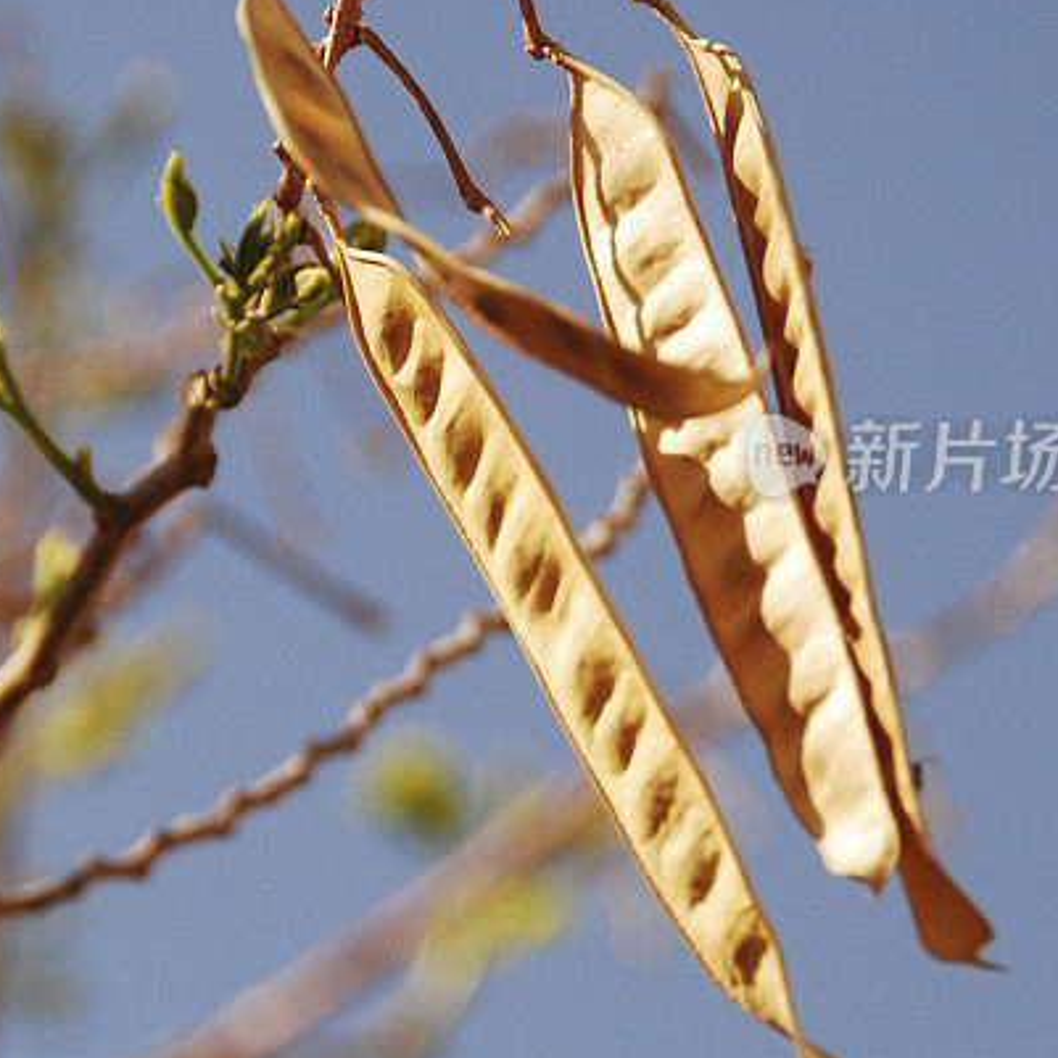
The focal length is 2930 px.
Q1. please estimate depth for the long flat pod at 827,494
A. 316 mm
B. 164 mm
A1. A. 316 mm

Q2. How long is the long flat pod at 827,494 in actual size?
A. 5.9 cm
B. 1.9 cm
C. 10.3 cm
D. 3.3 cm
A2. C. 10.3 cm

